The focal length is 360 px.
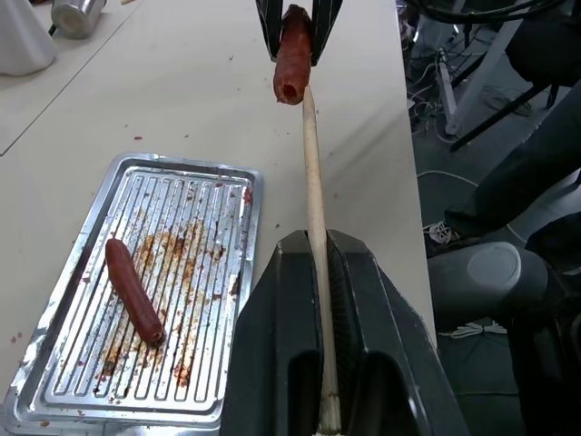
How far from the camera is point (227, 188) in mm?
346

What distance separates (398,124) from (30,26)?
1.467 ft

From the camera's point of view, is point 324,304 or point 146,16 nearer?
point 324,304

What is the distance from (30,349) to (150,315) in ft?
0.26

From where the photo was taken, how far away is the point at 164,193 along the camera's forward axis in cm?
33.7

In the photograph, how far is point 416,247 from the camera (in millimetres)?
336

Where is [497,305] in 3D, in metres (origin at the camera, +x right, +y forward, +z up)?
(0.266, 0.446, -0.110)

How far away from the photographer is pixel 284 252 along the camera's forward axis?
7.8 centimetres

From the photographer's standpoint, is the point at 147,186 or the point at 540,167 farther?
the point at 540,167

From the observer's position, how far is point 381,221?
350 mm

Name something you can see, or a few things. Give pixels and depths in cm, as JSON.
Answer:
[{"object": "stick", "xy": [314, 208], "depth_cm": 9.9}]

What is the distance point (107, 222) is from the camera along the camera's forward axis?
11.94 inches

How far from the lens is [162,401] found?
0.23 m

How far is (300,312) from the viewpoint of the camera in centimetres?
6.3

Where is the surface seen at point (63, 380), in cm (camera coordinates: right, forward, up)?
(-14.6, 23.0, -10.5)

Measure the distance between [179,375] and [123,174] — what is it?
19.9 centimetres

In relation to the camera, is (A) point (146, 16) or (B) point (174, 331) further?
(A) point (146, 16)

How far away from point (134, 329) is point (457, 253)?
1.452 feet
